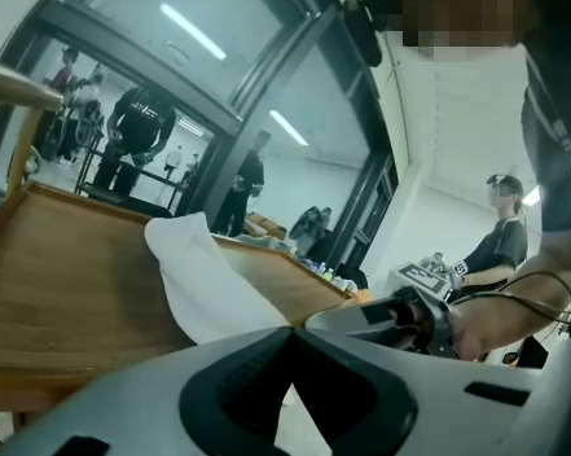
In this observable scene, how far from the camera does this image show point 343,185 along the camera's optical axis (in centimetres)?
212.0

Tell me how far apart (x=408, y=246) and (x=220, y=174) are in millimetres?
3495

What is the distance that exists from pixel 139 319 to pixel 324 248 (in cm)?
215.5

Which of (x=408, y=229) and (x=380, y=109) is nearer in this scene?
(x=380, y=109)

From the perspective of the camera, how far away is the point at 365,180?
2192 mm

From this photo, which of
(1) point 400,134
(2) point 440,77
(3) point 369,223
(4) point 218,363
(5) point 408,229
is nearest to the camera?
(4) point 218,363

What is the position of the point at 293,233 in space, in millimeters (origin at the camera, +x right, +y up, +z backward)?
(72, -54, -1802)

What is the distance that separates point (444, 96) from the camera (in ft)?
5.418

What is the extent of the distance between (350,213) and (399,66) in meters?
1.611

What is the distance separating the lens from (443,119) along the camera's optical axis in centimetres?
197.3

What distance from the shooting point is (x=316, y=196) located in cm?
185.9

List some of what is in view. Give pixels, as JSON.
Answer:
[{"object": "slipper", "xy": [200, 283]}]

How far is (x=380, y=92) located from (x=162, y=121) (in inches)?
64.24

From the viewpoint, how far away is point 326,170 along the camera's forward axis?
1.835 m

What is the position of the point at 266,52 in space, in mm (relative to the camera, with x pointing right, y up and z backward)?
(-98, 882, -791)

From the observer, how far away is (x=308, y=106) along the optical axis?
1398 mm

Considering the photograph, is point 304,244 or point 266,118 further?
point 304,244

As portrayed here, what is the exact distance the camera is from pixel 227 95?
30.65 inches
